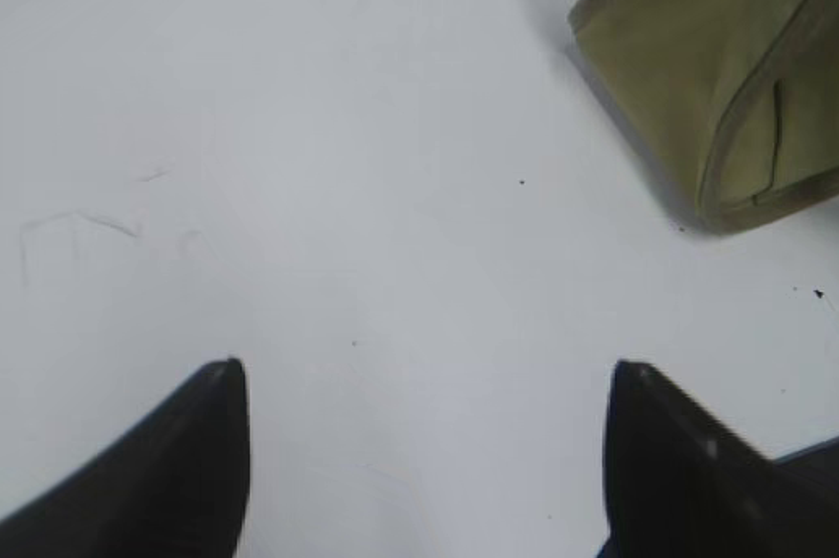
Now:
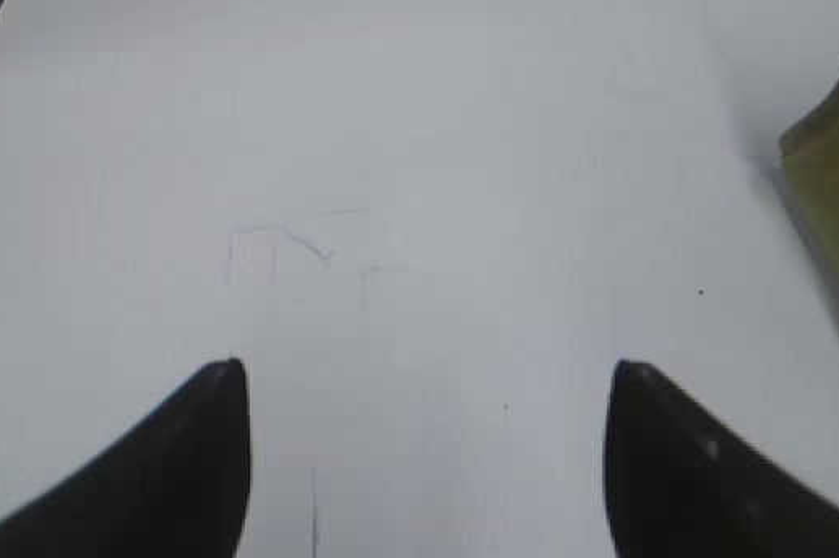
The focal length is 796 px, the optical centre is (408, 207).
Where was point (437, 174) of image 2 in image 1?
[238, 117]
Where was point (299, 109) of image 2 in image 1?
[67, 74]
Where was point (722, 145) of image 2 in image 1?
[517, 30]
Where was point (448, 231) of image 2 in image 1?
[263, 175]
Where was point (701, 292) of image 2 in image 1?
[522, 183]
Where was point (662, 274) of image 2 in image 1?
[484, 173]
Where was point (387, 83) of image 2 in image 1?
[162, 27]
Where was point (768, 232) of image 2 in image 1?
[573, 110]
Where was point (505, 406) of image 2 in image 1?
[356, 342]
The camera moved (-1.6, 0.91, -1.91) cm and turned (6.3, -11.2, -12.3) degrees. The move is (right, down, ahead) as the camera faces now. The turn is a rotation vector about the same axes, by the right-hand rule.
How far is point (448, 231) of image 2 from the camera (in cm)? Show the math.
In image 1: (263, 175)
Lens distortion: small
Corrected for the turn = (263, 175) rotated by (-6.3, 11.2, 12.3) degrees = (420, 249)
Disparity in x = 420 - 448 = -28 px
Pixels from centre = 420 - 408 = 12 px
Depth = (focal length * move right - pixels from centre * move ahead) / disparity = (796 * (-1.6) - 12 * (-1.91)) / (-28) = (-1273.6 - (-22.92)) / (-28) = -1250.68 / (-28) = 44.7 cm
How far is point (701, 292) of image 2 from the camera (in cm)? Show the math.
In image 1: (522, 183)
Lens distortion: small
Corrected for the turn = (522, 183) rotated by (-6.3, 11.2, 12.3) degrees = (680, 315)
Disparity in y = 315 - 292 = 23 px
Pixels from centre = 315 - 207 = 108 px
Depth = (focal length * move down - pixels from centre * move ahead) / disparity = (796 * 0.91 - 108 * (-1.91)) / 23 = (724.36 - (-206.28)) / 23 = 930.64 / 23 = 40.5 cm
